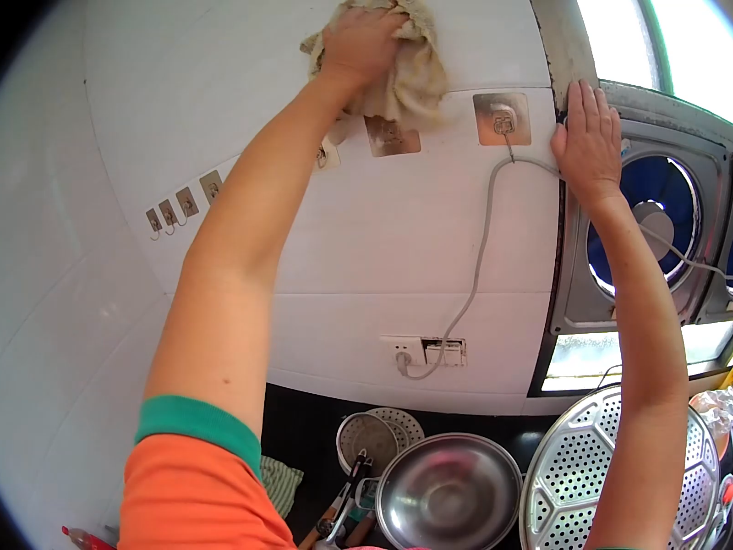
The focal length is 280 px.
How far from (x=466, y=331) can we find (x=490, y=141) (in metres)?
0.328

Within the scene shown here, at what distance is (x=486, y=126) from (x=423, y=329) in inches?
14.32

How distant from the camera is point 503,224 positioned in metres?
0.330

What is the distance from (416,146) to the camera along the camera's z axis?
327 millimetres

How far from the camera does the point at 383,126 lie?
323 mm

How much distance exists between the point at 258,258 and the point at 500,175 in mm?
282

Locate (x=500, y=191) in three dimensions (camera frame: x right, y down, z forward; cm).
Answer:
(16.2, -10.4, 30.8)

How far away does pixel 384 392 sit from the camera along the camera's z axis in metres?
0.636

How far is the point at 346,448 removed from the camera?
2.128ft

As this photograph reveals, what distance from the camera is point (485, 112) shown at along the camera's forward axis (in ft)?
0.891

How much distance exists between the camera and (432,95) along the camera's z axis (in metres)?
0.268

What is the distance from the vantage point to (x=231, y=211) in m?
0.155

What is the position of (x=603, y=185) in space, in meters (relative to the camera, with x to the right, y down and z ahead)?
(0.248, -0.100, 0.208)

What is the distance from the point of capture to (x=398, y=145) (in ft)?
1.089

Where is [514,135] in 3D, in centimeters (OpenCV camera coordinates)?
(17.3, -17.0, 27.3)

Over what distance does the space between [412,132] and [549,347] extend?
0.437 metres
